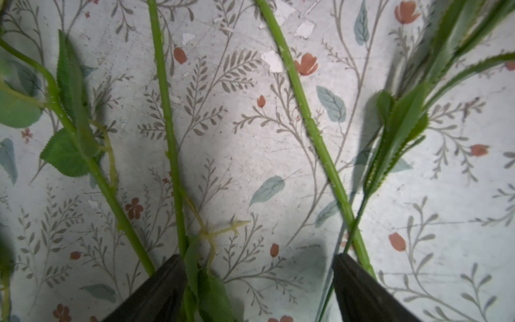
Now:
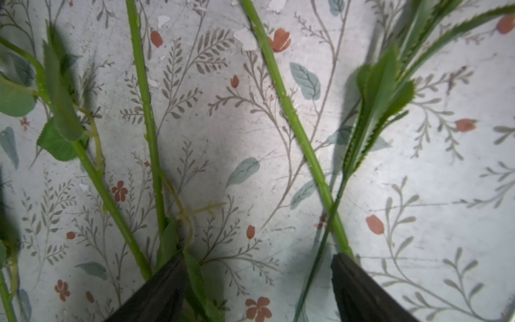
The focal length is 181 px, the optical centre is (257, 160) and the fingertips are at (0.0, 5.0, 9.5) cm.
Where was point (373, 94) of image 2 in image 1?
[399, 121]
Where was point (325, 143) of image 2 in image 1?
[350, 164]
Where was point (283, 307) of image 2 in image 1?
out of view
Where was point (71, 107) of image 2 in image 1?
[86, 120]
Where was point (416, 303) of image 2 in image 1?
[436, 317]
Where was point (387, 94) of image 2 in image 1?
[412, 122]
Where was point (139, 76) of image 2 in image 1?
[161, 91]
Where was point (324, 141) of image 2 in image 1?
[349, 161]
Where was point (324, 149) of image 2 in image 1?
[349, 169]
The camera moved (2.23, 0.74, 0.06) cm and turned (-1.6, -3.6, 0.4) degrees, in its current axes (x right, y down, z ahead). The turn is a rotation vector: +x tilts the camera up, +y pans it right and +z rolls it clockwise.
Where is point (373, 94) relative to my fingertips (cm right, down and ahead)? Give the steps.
Match in image 1: (399, 121)
Lens distortion: small
With the camera's turn undone = (399, 121) rotated by (1.6, 3.6, -0.4) degrees = (419, 112)
Parallax in x = 419 - 373 = 46 px
Pixels from centre = 419 - 257 = 162 px
Depth = (focal length * move right - pixels from centre * move ahead) / parallax = (181 * 2.23 - 162 * 0.06) / 46 = (403.63 - 9.72) / 46 = 393.91 / 46 = 8.6 cm
Right of the camera ~ 5.5 cm
Down from the camera ~ -2.9 cm
From the fingertips = (right, down, depth) - fingertips = (5.5, -2.9, 8.6) - (0.0, 5.0, 9.5) = (5.5, -7.9, -0.9) cm
Would closing now pinch that exact spot? no
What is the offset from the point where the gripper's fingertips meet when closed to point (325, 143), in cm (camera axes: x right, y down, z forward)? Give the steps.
Match in image 1: (350, 164)
Lens distortion: small
With the camera's turn undone = (350, 164) rotated by (1.6, 3.6, -0.4) degrees = (365, 158)
Parallax in x = 365 - 325 = 40 px
Pixels from centre = 365 - 257 = 108 px
Depth = (focal length * move right - pixels from centre * move ahead) / parallax = (181 * 2.23 - 108 * 0.06) / 40 = (403.63 - 6.48) / 40 = 397.15 / 40 = 9.9 cm
Right of the camera = (x - centre x) * depth / focal length = (325 - 257) * 9.9 / 181 = 3.7 cm
Down from the camera = (y - centre y) * depth / focal length = (143 - 160) * 9.9 / 181 = -0.9 cm
From the fingertips = (right, down, depth) - fingertips = (3.7, -0.9, 9.9) - (0.0, 5.0, 9.5) = (3.7, -5.9, 0.4) cm
Would closing now pinch that exact spot? no
